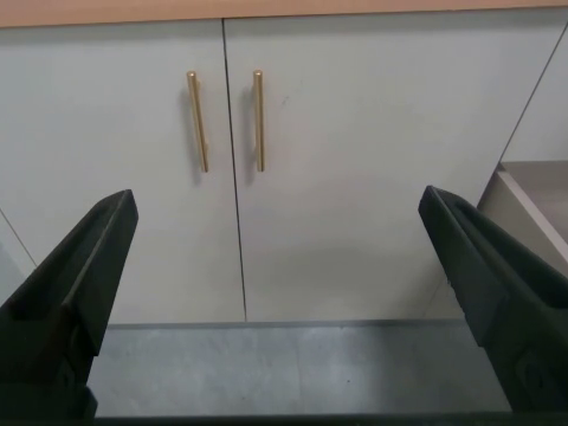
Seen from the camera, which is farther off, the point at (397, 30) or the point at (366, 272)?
the point at (366, 272)
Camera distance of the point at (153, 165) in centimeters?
~54.4 cm
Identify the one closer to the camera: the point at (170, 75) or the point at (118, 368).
the point at (170, 75)
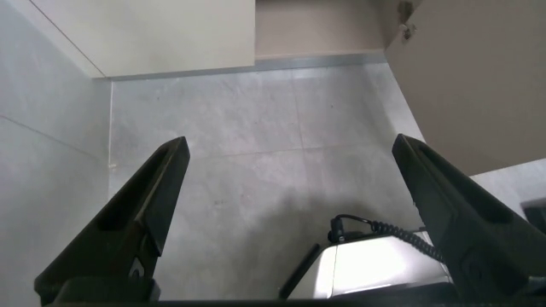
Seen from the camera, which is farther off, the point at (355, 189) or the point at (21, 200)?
the point at (355, 189)
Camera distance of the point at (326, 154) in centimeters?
~82.6 cm
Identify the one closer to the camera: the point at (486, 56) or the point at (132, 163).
the point at (486, 56)
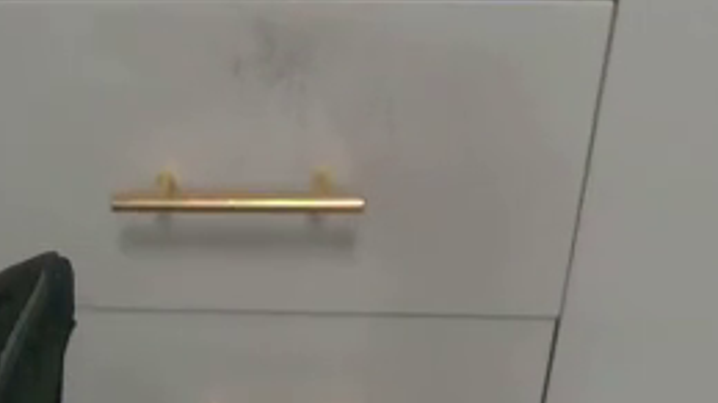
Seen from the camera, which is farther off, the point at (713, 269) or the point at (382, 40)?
the point at (713, 269)
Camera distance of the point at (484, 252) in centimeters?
~57.9 cm
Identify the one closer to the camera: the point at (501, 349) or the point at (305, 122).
the point at (305, 122)
